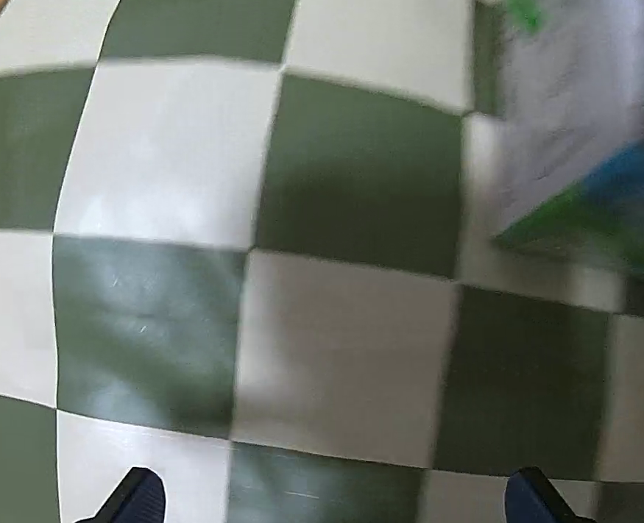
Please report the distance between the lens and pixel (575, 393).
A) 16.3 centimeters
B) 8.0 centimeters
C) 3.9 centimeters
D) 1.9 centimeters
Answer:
A
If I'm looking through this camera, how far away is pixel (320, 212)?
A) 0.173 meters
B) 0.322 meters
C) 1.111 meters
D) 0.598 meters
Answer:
A
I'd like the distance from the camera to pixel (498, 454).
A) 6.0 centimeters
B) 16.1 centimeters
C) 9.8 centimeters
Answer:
B
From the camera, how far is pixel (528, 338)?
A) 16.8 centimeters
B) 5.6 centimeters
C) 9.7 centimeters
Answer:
A
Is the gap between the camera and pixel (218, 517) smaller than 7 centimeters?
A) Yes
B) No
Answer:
B
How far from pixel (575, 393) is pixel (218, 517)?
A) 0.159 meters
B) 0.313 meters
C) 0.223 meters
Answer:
A
